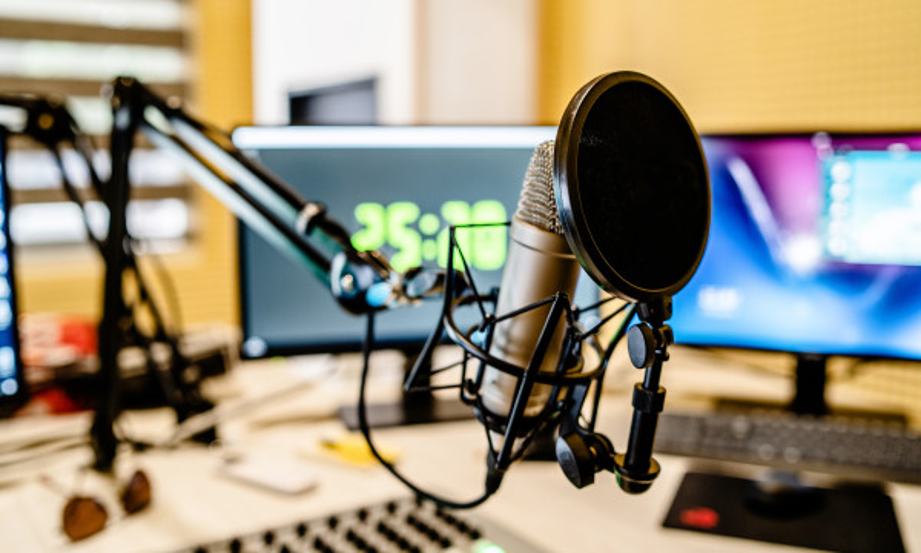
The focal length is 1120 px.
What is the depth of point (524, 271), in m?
0.812
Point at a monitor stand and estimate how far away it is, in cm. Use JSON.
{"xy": [409, 406], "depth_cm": 159.1}
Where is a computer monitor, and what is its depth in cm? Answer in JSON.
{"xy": [381, 218], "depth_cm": 152.3}
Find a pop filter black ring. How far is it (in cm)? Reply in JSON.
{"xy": [634, 154], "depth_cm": 76.2}
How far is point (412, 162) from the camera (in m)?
1.527
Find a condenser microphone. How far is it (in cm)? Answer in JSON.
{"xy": [530, 286], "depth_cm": 81.0}
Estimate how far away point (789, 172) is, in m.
1.472
